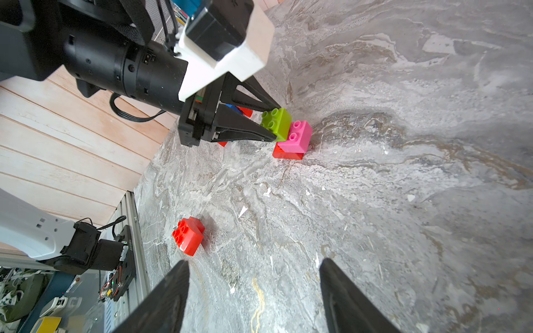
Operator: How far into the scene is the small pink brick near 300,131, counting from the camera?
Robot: Approx. 22.0 centimetres.
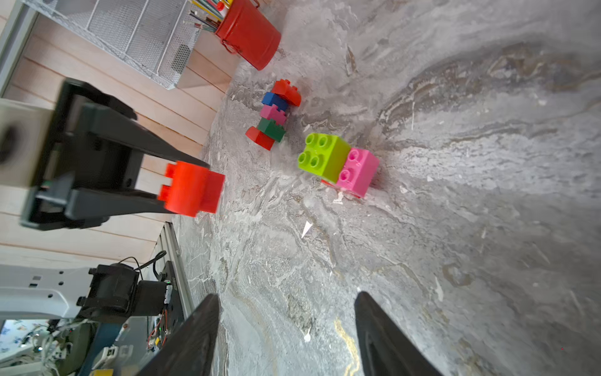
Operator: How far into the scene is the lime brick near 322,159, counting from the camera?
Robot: Approx. 16.4 centimetres.
